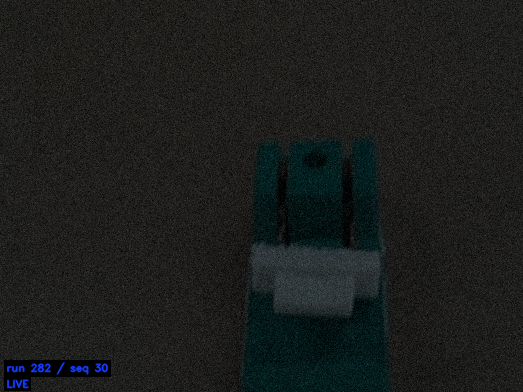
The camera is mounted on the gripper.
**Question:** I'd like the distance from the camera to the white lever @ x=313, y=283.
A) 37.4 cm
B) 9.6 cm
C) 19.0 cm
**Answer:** C

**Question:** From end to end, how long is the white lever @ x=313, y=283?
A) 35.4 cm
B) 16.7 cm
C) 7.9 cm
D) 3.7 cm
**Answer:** D

